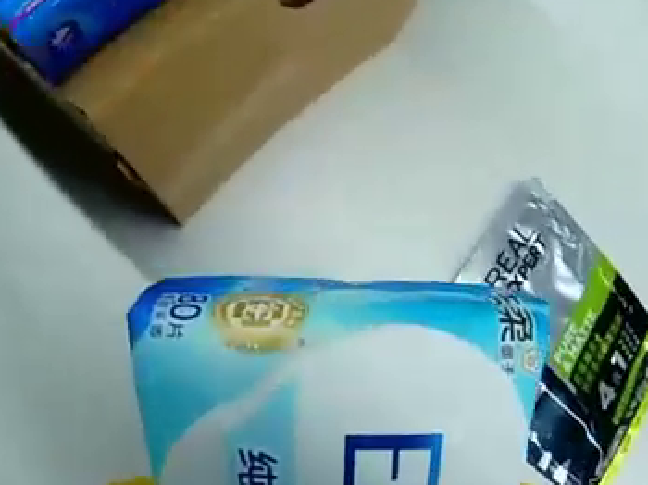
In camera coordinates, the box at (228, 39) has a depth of 9.9 centimetres.
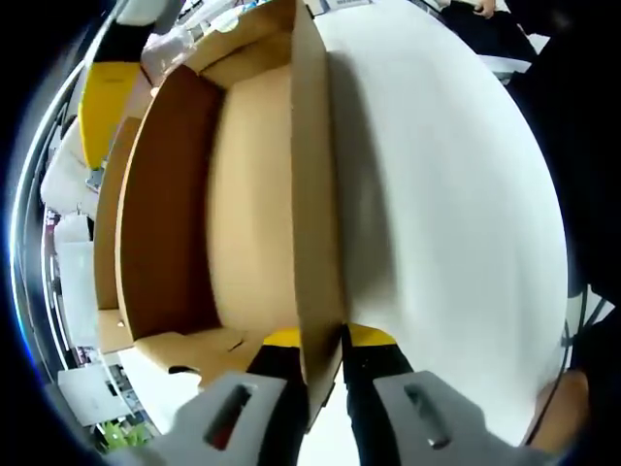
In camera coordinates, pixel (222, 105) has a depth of 19.2 centimetres.
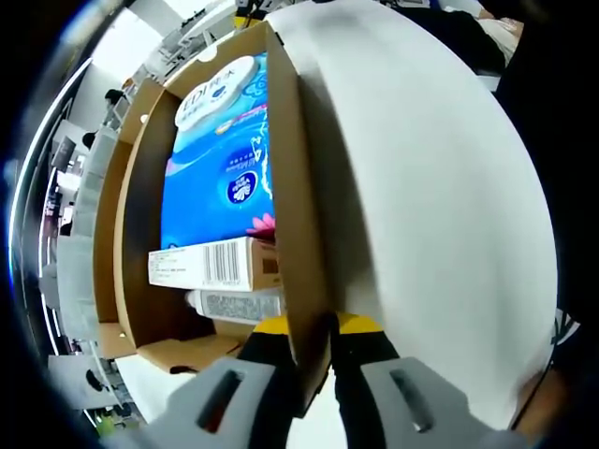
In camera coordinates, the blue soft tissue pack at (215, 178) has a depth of 12.0 centimetres.
